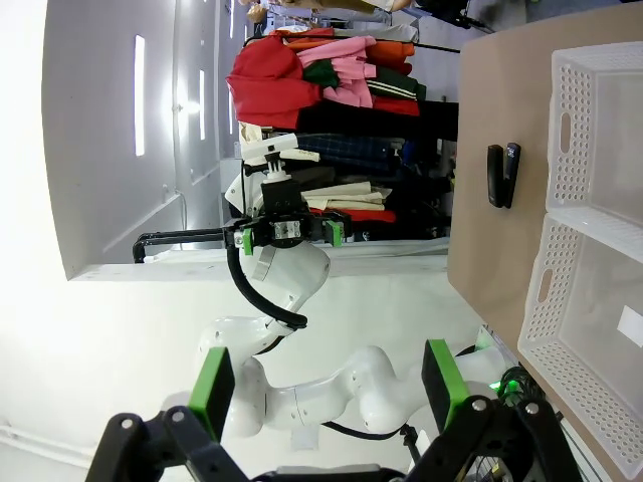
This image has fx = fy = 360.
Operator: Could you estimate how far the spot at pixel (382, 213) is from the camera? Roughly is fine.
Robot: 197 centimeters
Operator: Give me the depth of the stapler at (502, 176). Roughly is fine.
Robot: 58 centimeters
Operator: Depth to the spot at pixel (373, 263), please. Roughly is fine.
Robot: 203 centimeters
Operator: Which object has the greater depth, the spot at pixel (150, 395) or the spot at pixel (237, 16)?
Robot: the spot at pixel (237, 16)
Operator: Depth reading at the spot at pixel (421, 326)? Roughly is fine.
Robot: 207 centimeters
Operator: How far from the stapler at (502, 176) is the spot at pixel (382, 213)? Roughly is fine.
Robot: 139 centimeters
Operator: Give me the depth of the spot at pixel (36, 156). Roughly is fine.
Robot: 146 centimeters
